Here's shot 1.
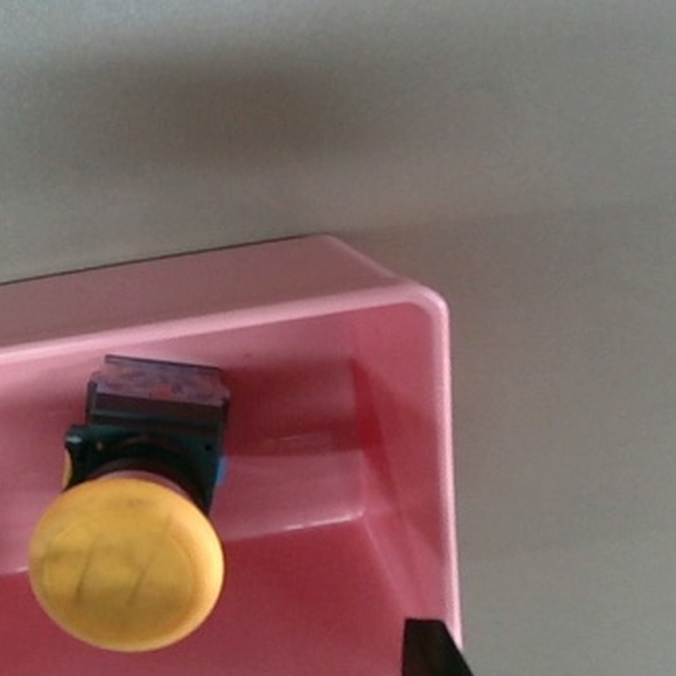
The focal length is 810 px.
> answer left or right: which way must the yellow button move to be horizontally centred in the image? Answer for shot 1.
Right
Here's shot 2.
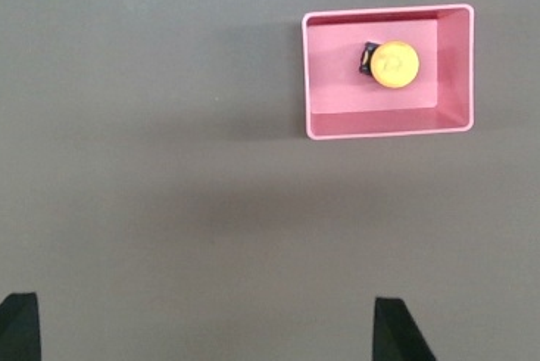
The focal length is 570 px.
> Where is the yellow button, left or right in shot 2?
Right
